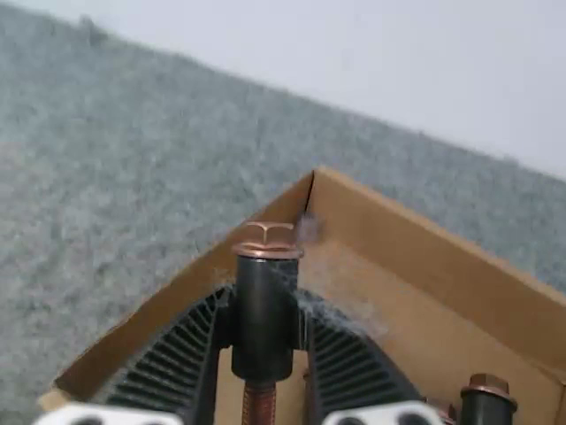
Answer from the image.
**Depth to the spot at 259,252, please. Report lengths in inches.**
The camera is 4.4 inches from the spot at 259,252.

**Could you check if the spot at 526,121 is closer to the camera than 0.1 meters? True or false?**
false

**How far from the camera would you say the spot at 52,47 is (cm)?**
Somewhere near 42.2 centimeters.

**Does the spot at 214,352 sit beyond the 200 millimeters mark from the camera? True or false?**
false

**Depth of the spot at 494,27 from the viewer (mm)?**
I'd say 283 millimeters.

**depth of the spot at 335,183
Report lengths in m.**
0.242 meters.

